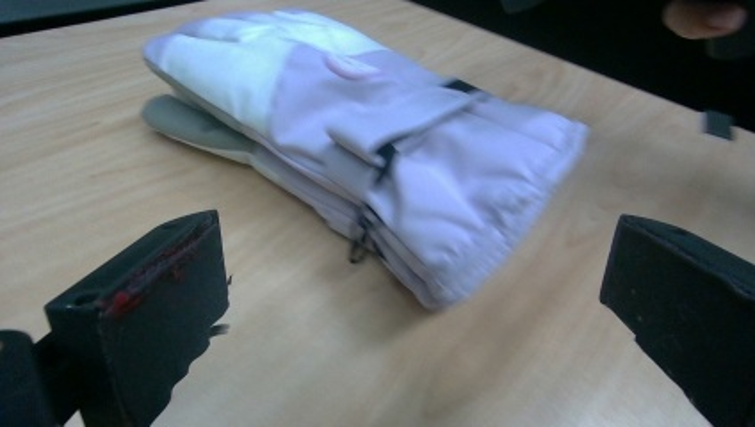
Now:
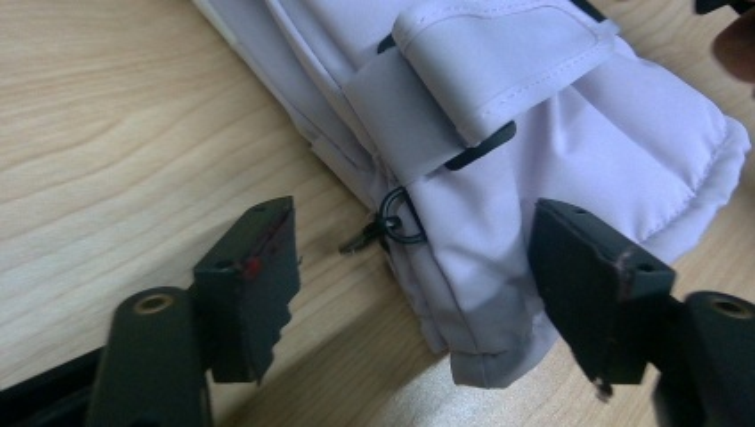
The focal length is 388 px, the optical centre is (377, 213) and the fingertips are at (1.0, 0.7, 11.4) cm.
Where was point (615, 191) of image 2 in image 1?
[507, 198]
